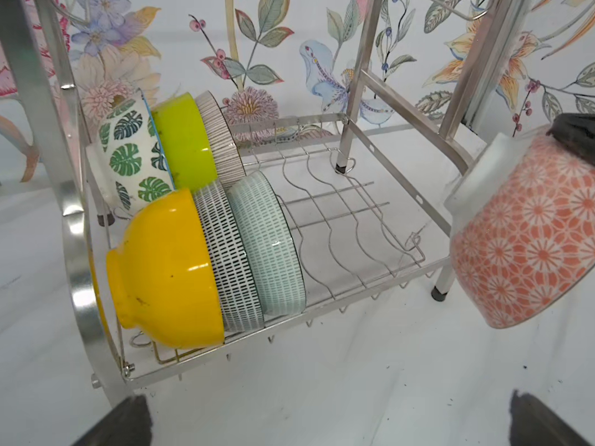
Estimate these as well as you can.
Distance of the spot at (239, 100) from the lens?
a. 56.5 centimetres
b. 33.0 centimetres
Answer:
a
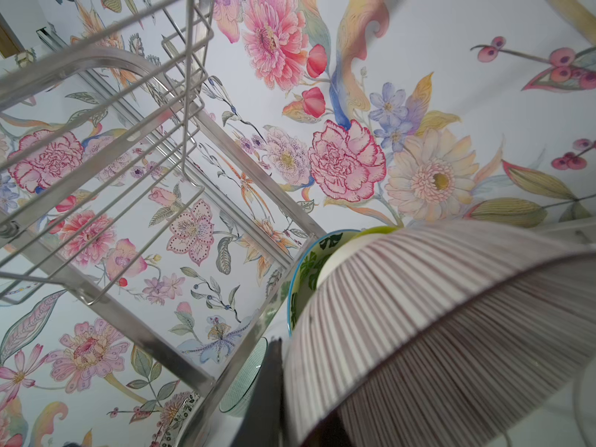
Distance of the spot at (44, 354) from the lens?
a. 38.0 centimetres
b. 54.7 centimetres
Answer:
b
